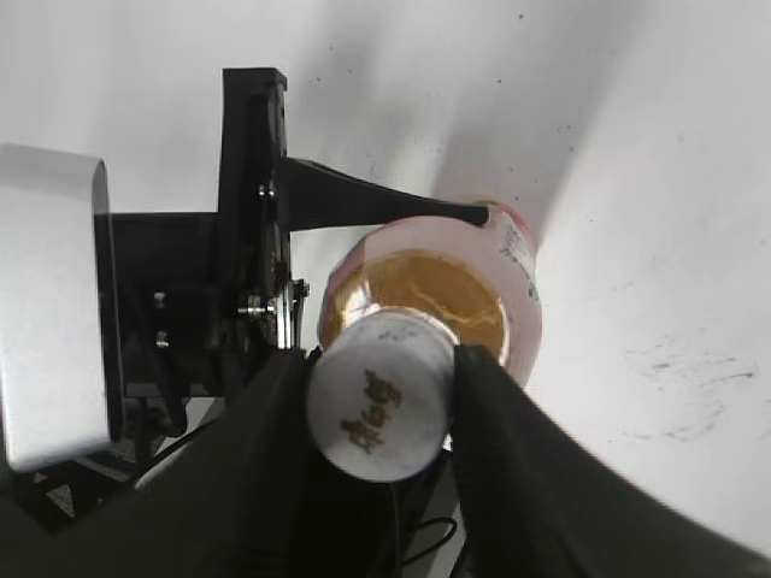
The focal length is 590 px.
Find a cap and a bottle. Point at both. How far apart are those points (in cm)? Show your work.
Cap: at (378, 390), depth ≈ 10.9 cm
Bottle: at (427, 285), depth ≈ 14.9 cm
Difference in the image plane ≈ 2.1 cm
Depth difference = 14.9 - 10.9 = 4.0 cm
Distance = √(difference in the image plane² + depth difference²) = √(2.1² + 4.0²) = 4.5 cm
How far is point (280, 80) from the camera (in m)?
0.210
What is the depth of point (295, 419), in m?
0.102
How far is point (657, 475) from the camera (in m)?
0.328
